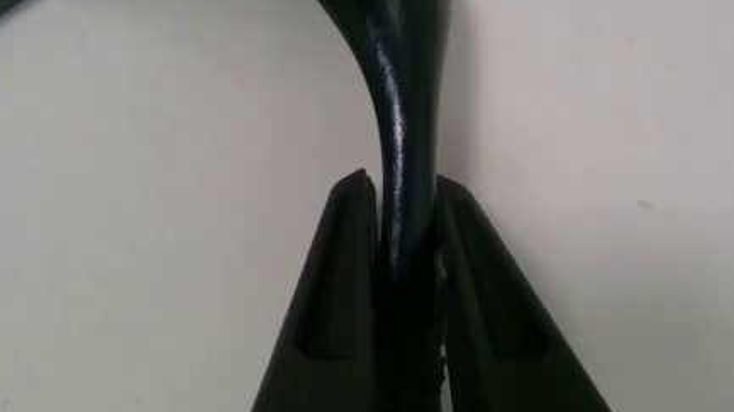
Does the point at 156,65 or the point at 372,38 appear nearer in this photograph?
the point at 372,38

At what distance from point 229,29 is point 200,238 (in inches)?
2.32

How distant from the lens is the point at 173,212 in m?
0.14

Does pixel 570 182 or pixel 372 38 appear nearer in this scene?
pixel 372 38

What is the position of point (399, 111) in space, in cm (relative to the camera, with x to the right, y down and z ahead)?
(0.6, -1.9, 11.3)

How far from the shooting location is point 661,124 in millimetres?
147

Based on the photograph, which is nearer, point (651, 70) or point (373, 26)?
point (373, 26)

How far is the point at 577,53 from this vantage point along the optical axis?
0.15 meters

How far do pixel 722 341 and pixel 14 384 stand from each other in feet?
0.56

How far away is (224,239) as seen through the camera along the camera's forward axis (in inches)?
5.52

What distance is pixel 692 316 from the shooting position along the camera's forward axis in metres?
0.14

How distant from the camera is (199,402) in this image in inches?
5.16

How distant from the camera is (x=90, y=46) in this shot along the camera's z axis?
15.3cm

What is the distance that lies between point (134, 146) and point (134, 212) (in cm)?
1.8

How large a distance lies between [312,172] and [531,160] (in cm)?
5.7

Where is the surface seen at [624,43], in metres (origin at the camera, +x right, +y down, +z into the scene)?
(0.071, -0.045, 0.153)

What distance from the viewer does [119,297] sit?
13.7 cm

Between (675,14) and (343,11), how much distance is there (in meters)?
0.10

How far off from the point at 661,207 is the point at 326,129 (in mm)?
89

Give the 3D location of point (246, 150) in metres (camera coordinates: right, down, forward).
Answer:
(-0.032, -0.015, 0.146)

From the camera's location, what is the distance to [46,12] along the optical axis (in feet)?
0.51
